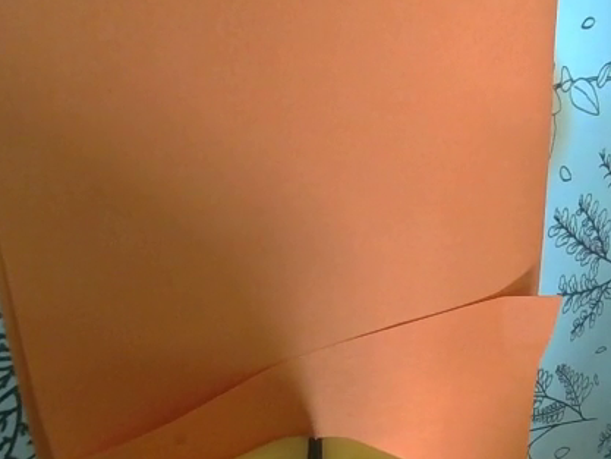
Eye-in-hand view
Quick one: depth of the surface at column 422, row 63?
Options: 5.6cm | 9.2cm
9.2cm

Checking: how far is the surface at column 308, row 456 from the surface at column 38, row 159?
Options: 5.3cm | 3.0cm | 9.2cm
5.3cm

What's the distance to the surface at column 258, row 49 from the camera position?
Options: 7.7cm | 4.0cm | 2.1cm | 14.7cm
7.7cm

Which of the surface at column 542, row 408 and the surface at column 158, row 128 is at the greater distance from the camera?
Options: the surface at column 158, row 128 | the surface at column 542, row 408
the surface at column 542, row 408

Q: distance between the surface at column 422, row 63 and the surface at column 158, row 128?
Options: 4.5cm | 2.5cm
4.5cm

